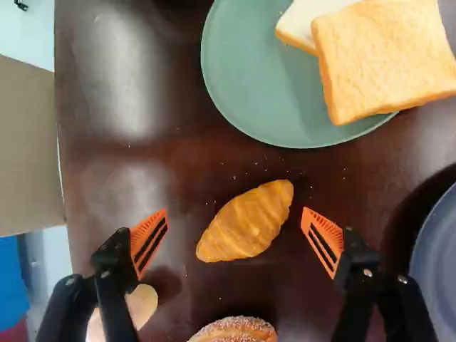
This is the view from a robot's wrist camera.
**Question:** Do you know how wide the golden ridged croissant located at x=243, y=229 is?
**Answer:** approx. 6.4 cm

**Question:** The golden ridged croissant located at x=243, y=229 is how far from the camera?
**Answer:** approx. 17.9 cm

**Question:** How far into the scene is the sugar-coated bread roll located at x=239, y=328, counting from the camera?
**Answer:** approx. 19.6 cm

